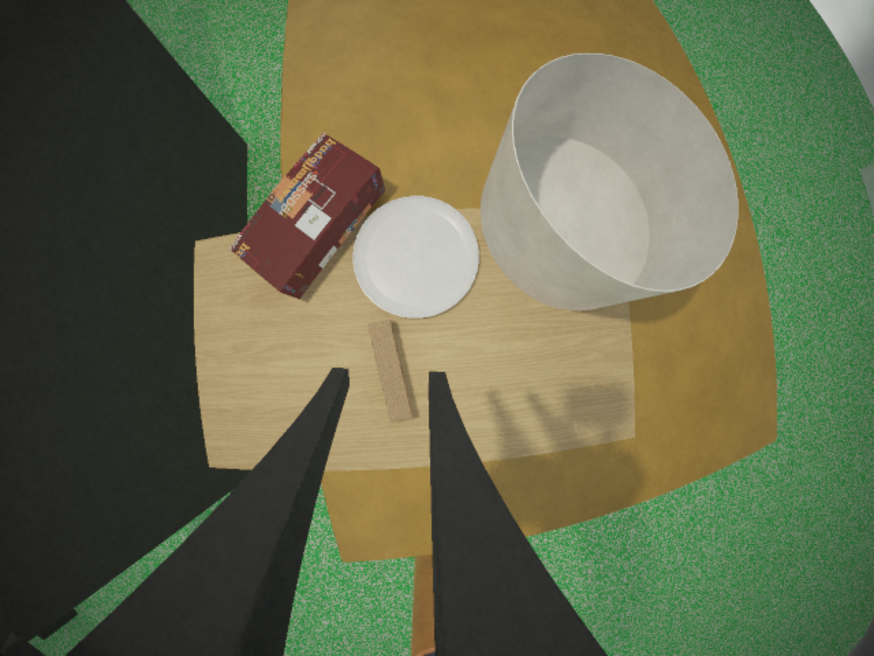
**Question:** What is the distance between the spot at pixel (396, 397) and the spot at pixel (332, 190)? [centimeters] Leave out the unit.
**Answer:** 22.7

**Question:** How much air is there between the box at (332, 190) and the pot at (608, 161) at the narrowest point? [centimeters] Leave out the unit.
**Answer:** 11.5

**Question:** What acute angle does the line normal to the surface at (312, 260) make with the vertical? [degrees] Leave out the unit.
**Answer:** 89

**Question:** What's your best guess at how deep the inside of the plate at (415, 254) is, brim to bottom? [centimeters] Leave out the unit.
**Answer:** 0.8

